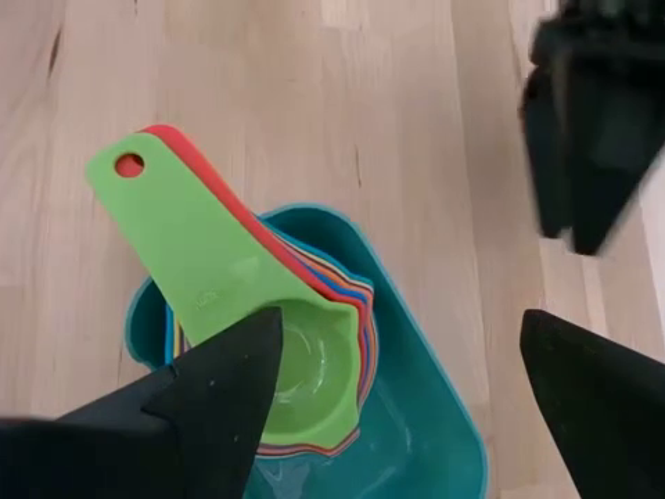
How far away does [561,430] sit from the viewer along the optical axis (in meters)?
0.081

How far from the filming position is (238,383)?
0.075m

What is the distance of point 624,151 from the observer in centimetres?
15.5

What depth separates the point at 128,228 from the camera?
15.4cm

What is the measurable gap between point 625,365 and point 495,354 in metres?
0.202

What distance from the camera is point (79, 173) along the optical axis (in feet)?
0.754

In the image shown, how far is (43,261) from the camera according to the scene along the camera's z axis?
0.218 meters

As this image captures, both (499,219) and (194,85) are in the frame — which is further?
(499,219)

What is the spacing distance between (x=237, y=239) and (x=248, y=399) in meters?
0.088

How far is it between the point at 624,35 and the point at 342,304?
0.135 meters

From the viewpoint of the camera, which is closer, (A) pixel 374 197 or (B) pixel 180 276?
(B) pixel 180 276

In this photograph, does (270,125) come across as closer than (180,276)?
No

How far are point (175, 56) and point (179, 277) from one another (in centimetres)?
15.7

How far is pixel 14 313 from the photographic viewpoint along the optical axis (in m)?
0.211

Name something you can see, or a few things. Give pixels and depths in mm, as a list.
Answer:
- teal basket [396,415]: 234 mm
- measuring cups [301,368]: 169 mm

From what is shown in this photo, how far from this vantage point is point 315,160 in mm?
260

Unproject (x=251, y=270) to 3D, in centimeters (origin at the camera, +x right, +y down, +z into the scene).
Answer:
(-2.8, 0.8, 15.9)

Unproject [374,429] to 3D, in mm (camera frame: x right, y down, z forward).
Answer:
(22, 93, 231)
